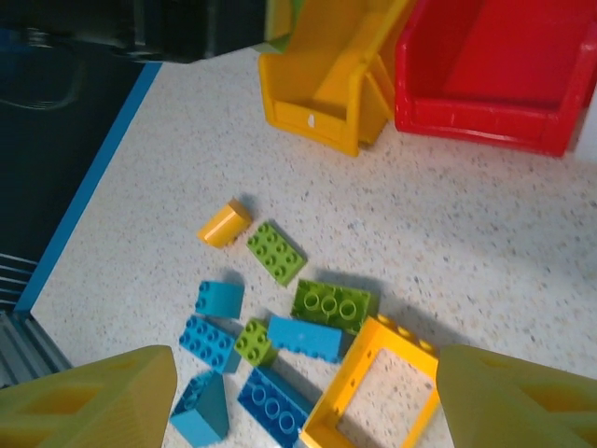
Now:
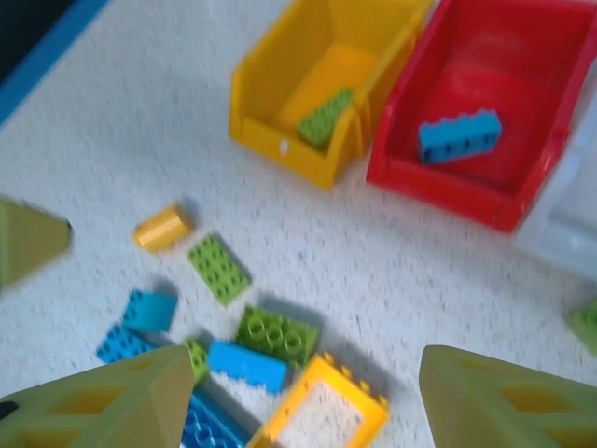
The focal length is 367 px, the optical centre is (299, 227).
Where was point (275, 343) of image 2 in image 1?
[331, 314]
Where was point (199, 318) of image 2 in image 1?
[263, 301]
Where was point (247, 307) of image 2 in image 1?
[301, 282]
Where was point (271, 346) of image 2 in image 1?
[327, 317]
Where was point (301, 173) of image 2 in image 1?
[338, 143]
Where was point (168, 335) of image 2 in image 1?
[238, 321]
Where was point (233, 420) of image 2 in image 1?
[302, 395]
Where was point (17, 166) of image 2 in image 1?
[116, 199]
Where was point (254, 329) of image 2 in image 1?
[309, 303]
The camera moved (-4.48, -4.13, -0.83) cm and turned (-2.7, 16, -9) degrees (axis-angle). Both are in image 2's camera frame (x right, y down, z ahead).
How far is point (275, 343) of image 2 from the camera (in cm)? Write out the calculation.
Match in image 1: (331, 314)
Lens distortion: small
With the camera's turn undone = (331, 314) rotated by (2.7, -16, 9) degrees = (215, 293)
Disparity in x = 215 - 275 = -60 px
Pixels from centre = 215 - 299 = -84 px
Depth = (focal length * move right - pixels from centre * move ahead) / disparity = (367 * (-4.48) - (-84) * (-0.83)) / (-60) = (-1644.16 - 69.72) / (-60) = -1713.88 / (-60) = 28.6 cm
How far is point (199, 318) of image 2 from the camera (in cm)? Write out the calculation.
Match in image 1: (263, 301)
Lens distortion: small
With the camera's turn undone = (263, 301) rotated by (2.7, -16, 9) degrees = (144, 273)
Disparity in x = 144 - 199 = -55 px
Pixels from centre = 144 - 299 = -155 px
Depth = (focal length * move right - pixels from centre * move ahead) / disparity = (367 * (-4.48) - (-155) * (-0.83)) / (-55) = (-1644.16 - 128.65) / (-55) = -1772.81 / (-55) = 32.2 cm
